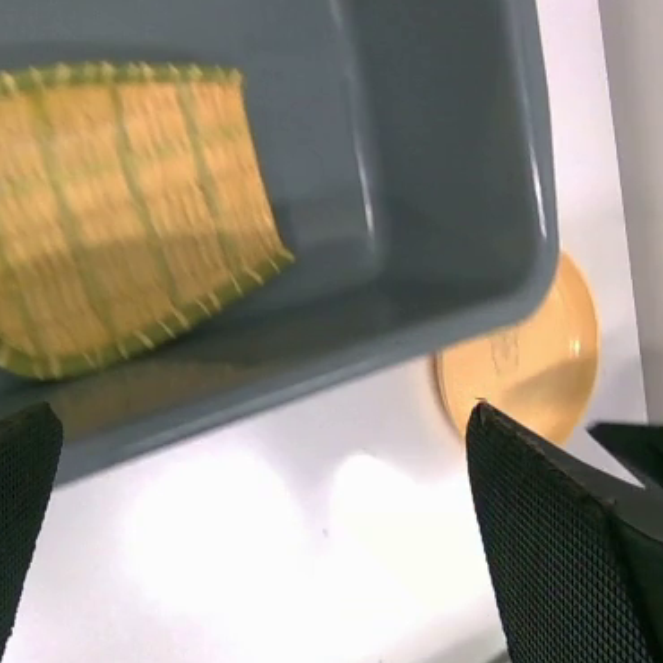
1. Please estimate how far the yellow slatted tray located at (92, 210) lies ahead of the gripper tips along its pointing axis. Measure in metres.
0.233 m.
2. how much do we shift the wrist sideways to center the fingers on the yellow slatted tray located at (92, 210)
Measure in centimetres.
Left: 11.0 cm.
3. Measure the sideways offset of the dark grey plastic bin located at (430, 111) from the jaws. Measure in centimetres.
Right: 10.1 cm.
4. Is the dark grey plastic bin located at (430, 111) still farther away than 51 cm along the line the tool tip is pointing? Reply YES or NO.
NO.
